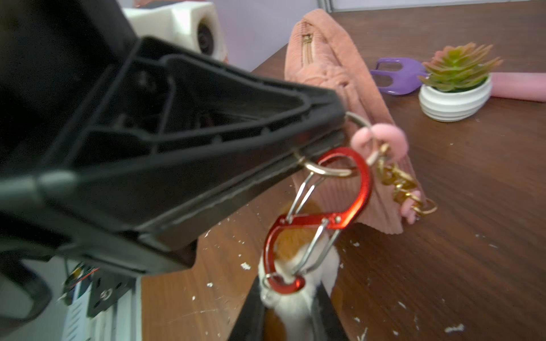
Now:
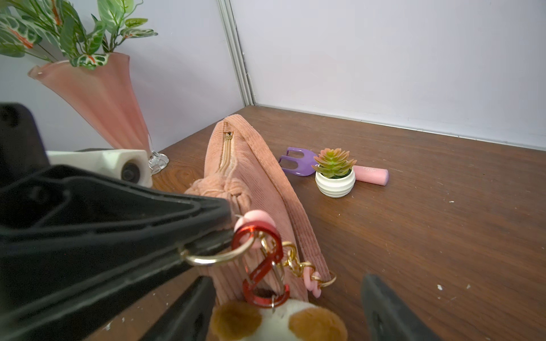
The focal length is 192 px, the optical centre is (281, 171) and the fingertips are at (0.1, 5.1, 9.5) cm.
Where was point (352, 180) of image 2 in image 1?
[486, 94]
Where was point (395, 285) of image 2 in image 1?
[541, 240]
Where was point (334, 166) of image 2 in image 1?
[458, 73]
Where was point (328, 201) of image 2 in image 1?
[434, 127]
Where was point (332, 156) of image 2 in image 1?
[458, 56]
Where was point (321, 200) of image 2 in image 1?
[424, 126]
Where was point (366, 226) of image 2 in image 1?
[498, 160]
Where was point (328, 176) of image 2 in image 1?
[443, 90]
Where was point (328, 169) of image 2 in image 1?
[446, 79]
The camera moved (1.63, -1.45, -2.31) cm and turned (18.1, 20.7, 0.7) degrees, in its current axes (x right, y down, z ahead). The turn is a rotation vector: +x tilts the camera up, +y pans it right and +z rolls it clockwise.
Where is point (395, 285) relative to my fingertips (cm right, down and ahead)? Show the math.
Same point in image 1: (541, 240)
Lens distortion: small
With the camera's turn undone = (541, 240) rotated by (-18.1, -20.7, -0.7) degrees = (426, 280)
Parallax in x = 426 − 395 = 31 px
Pixels from centre = 426 − 281 = 145 px
Depth = (focal length × move right − pixels from centre × move ahead) ÷ parallax = (192 × 1.63 − 145 × (-2.31)) ÷ 31 = (312.96 − (-334.95)) ÷ 31 = 647.91 ÷ 31 = 20.9 cm
Right of the camera ≈ 12.5 cm
Down from the camera ≈ 11.7 cm
From the fingertips = (right, down, depth) − fingertips = (12.5, 11.7, 20.9) − (0.1, 5.1, 9.5) = (12.4, 6.6, 11.4) cm
Would the fingertips close on that exact spot? no
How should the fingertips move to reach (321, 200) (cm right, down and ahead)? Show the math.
Same point in image 1: (424, 126)
Lens distortion: small
With the camera's turn undone = (424, 126) rotated by (-18.1, -20.7, -0.7) degrees = (334, 189)
Parallax in x = 334 − 321 = 13 px
Pixels from centre = 334 − 281 = 53 px
Depth = (focal length × move right − pixels from centre × move ahead) ÷ parallax = (192 × 1.63 − 53 × (-2.31)) ÷ 13 = (312.96 − (-122.43)) ÷ 13 = 435.39 ÷ 13 = 33.5 cm
Right of the camera ≈ 7.1 cm
Down from the camera ≈ 4.8 cm
From the fingertips = (right, down, depth) − fingertips = (7.1, 4.8, 33.5) − (0.1, 5.1, 9.5) = (7.0, -0.3, 24.0) cm
Would the fingertips close on that exact spot? no
